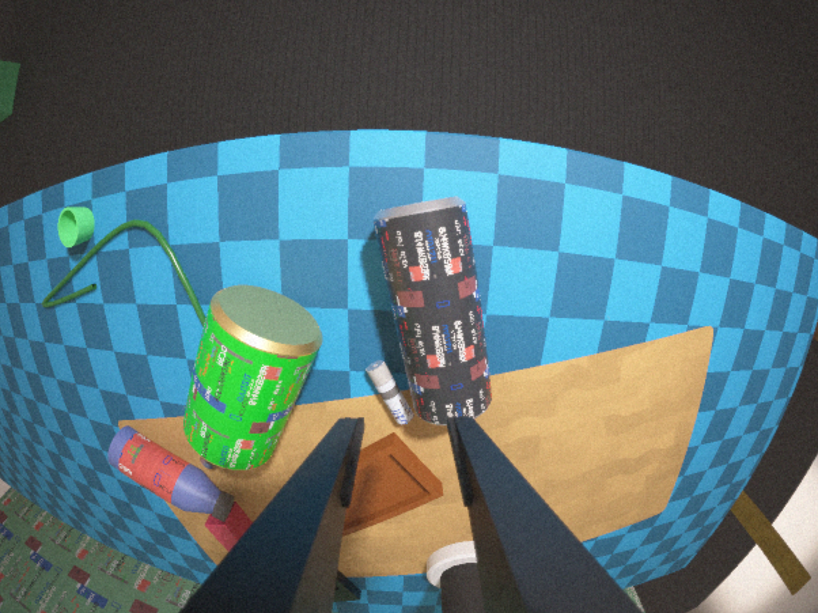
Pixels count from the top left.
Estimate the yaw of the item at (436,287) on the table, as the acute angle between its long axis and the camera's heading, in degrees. 12
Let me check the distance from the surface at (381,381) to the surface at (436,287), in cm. 9.2
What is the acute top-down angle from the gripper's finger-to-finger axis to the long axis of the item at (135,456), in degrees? 27
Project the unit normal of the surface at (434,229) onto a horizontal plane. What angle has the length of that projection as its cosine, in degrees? 78
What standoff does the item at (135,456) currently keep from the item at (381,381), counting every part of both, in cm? 18.9
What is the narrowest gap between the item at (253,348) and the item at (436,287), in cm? 4.6
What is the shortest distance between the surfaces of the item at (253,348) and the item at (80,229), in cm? 16.3
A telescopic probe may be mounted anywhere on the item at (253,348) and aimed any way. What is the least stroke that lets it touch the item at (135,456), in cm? 9.4
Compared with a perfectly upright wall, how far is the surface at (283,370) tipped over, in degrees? 47
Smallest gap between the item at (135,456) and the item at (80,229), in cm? 18.1
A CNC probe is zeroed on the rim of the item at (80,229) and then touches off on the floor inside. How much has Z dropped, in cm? 2.0
